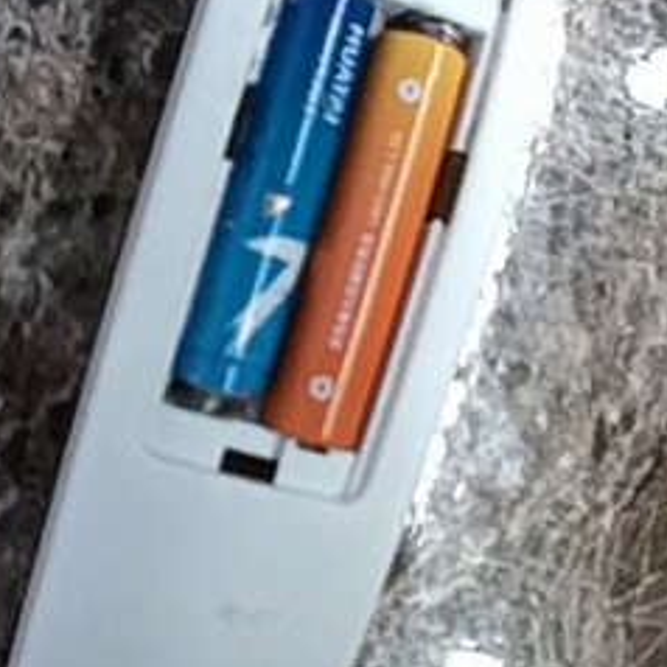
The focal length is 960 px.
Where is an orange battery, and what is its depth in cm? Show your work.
Pixel: (365, 250)
Endpoints: (307, 444), (436, 23)
Apparent size = √((436 - 307)² + (444 - 23)²) = 440 px
True size ≈ 4.5 cm
Distance from the camera = focal length · true size / apparent size = 960 · 4.5 / 440 = 9.8 cm
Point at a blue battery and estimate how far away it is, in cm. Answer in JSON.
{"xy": [304, 96], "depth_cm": 9.2}
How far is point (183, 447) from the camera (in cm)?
9.5
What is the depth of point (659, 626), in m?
0.12
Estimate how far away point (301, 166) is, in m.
0.09
